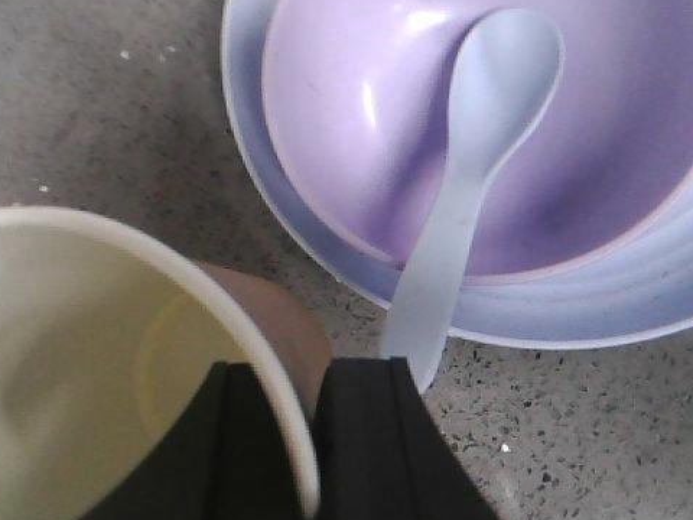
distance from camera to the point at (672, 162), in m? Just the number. 0.208
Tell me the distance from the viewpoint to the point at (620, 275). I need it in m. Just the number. 0.252
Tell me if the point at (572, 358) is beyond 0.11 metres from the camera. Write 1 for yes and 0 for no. 1
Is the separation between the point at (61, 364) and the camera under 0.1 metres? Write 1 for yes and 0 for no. 0
